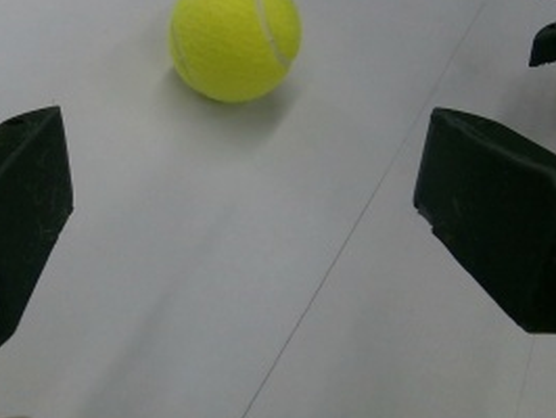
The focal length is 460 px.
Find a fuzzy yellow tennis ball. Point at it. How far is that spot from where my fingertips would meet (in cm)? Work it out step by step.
Where the fingertips would meet: pixel (235, 154), depth: about 10.8 cm
Fuzzy yellow tennis ball: pixel (235, 32), depth: about 20.4 cm
Forward = object depth - fingertip depth = 20.4 - 10.8 = 9.6 cm
Right of the fingertips: about 0.4 cm
Down from the fingertips: about -5.9 cm
Straight-line distance = sqrt(forward^2 + right^2 + down^2) = sqrt(9.6^2 + 0.4^2 + (-5.9)^2) = 11.3 cm
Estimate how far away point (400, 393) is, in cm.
18.1
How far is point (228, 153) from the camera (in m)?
0.231
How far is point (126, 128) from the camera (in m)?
0.229
